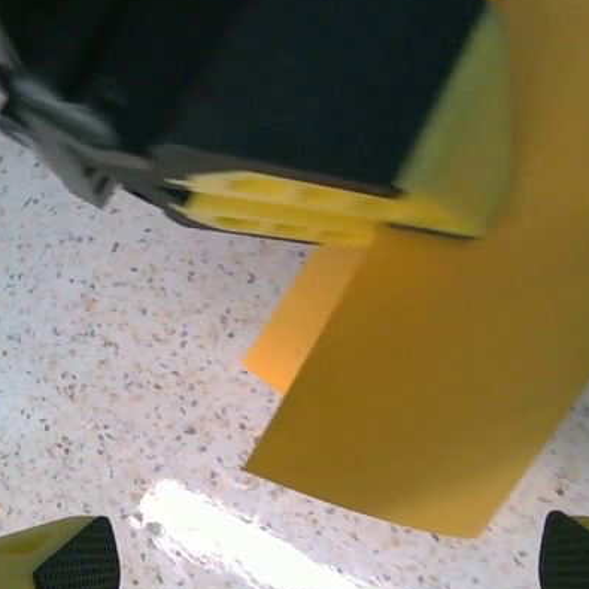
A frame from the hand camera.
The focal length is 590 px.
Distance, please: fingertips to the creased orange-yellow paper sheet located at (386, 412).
2.0 inches
